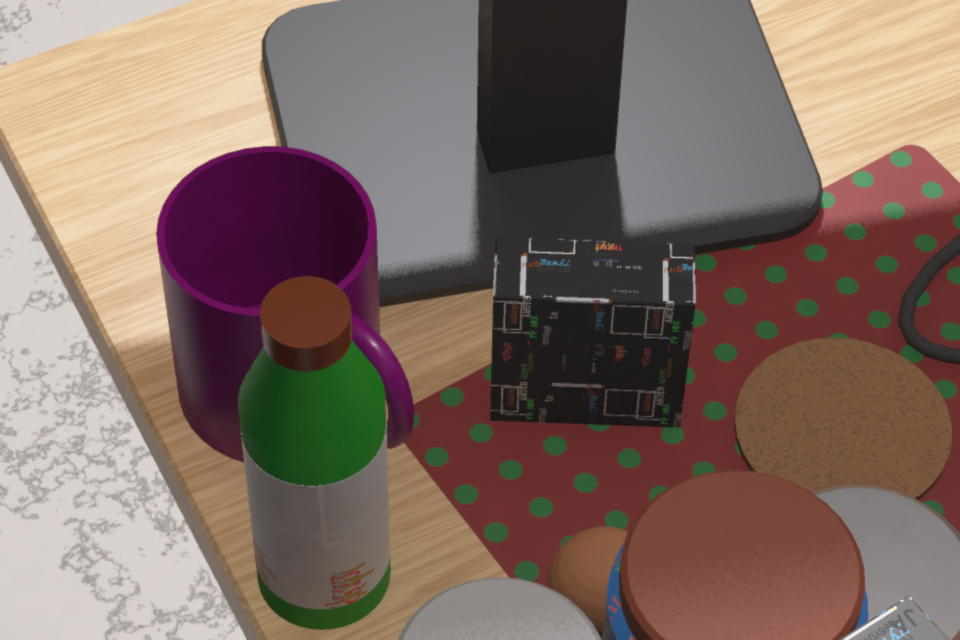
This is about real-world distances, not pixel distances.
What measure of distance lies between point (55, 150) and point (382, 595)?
26.7cm

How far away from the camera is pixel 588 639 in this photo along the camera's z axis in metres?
0.80

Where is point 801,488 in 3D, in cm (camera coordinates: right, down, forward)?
(10.4, 5.5, 83.0)

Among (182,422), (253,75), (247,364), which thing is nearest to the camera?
(247,364)

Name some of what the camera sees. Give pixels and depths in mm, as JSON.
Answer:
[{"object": "mug", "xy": [250, 250], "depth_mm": 1018}, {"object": "box", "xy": [591, 331], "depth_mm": 967}]

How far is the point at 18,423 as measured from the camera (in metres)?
1.79

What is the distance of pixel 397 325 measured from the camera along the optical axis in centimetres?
104.5

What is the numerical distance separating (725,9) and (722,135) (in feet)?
0.25

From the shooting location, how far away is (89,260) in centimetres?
106.4

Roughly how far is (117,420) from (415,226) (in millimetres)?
774

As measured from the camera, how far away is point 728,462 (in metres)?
1.00

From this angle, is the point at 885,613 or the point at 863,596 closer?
the point at 885,613

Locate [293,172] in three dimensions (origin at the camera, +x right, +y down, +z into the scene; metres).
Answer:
(-0.071, -0.057, 0.981)

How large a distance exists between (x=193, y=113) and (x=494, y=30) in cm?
16.7

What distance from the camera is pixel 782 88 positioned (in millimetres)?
1114

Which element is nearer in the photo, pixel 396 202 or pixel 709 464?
pixel 709 464

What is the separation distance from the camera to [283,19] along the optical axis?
44.72 inches

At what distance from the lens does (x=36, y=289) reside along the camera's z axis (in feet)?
6.12
